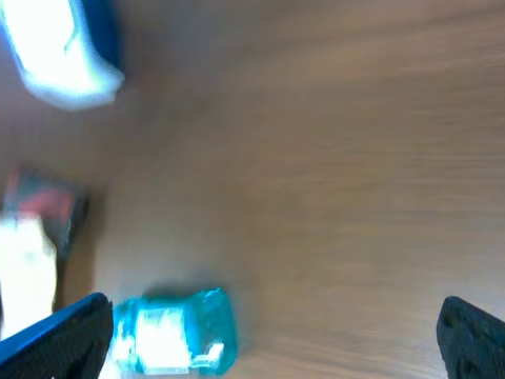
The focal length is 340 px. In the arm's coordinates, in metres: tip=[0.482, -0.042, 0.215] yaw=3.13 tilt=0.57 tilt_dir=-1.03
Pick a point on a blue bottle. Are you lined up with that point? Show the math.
Blue bottle: pixel (175, 332)
Going straight down, the gripper lands at: (355, 237)
Offset right in the image ≈ -0.164 m
Offset up in the image ≈ -0.091 m
Image right, in the arm's axes = (cos(yaw), sin(yaw)) = (cos(3.13), sin(3.13)) = (-1.000, 0.012)
Image up, in the arm's axes = (-sin(yaw), cos(yaw)) = (-0.012, -1.000)
Move = offset right × image right + offset up × image up = -0.164 × (-1.000, 0.012) + (-0.091) × (-0.012, -1.000) = (0.165, 0.089) m
Goal = tip + move = (0.482, -0.042) + (0.165, 0.089) = (0.647, 0.047) m
Length of the move = √(0.165² + 0.089²) = 0.187 m
Lined up (within 0.02 m)? 0.187 ≥ 0.02, so no
